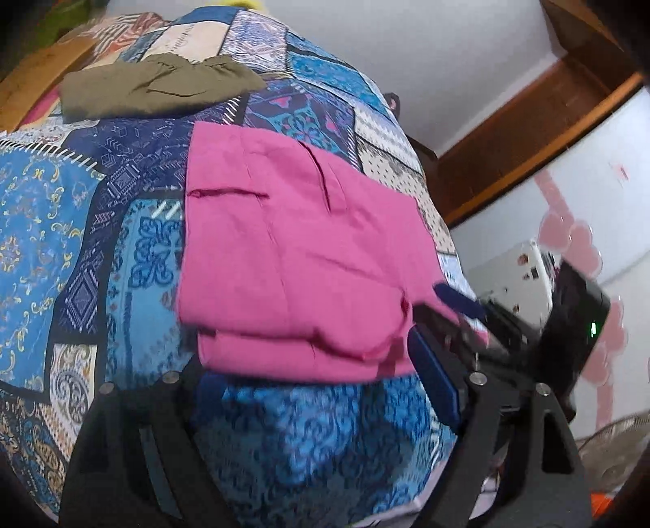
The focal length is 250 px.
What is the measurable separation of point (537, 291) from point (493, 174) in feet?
4.753

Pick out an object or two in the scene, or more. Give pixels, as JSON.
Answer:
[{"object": "patterned bedspread", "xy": [53, 228]}]

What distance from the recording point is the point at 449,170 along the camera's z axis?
2.053 m

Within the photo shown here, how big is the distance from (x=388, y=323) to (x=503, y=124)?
2.415 m

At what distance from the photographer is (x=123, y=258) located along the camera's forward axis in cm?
10.8

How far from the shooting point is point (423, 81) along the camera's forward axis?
1428 millimetres

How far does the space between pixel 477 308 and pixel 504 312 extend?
3.9 cm

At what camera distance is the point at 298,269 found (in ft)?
0.434

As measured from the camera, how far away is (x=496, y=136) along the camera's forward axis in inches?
63.32

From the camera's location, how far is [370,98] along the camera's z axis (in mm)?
511

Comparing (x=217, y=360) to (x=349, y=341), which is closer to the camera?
(x=217, y=360)

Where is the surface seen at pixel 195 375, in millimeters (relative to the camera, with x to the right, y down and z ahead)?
(-49, 43, 78)

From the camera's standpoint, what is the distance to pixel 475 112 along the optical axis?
1708 millimetres

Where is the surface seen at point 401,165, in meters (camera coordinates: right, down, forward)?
(0.161, -0.204, 0.486)

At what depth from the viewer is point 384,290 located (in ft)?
0.534

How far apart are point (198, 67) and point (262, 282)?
16.81 inches

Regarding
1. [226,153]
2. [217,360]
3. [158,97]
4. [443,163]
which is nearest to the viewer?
[217,360]

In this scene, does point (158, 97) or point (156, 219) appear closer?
point (156, 219)
